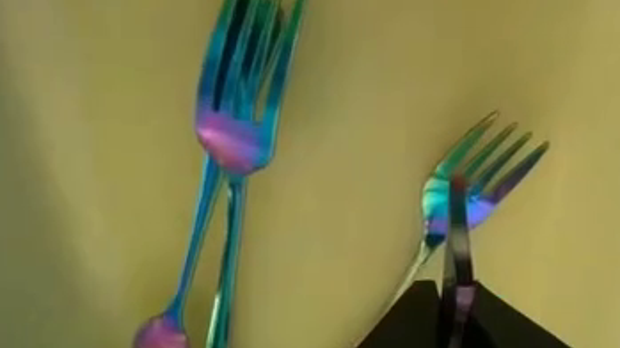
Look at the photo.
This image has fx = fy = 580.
what depth is the iridescent fork at pixel (471, 180) at

18.4 cm

The yellow mat at pixel (48, 57) closer than the spot at pixel (237, 70)? (yes/no)

No

Measure how far the yellow mat at pixel (48, 57) and the iridescent fork at pixel (471, 180) are from each other.

14.6 cm

Which object, the spot at pixel (484, 338) or the spot at pixel (539, 190), has more distance to the camera?

The spot at pixel (539, 190)

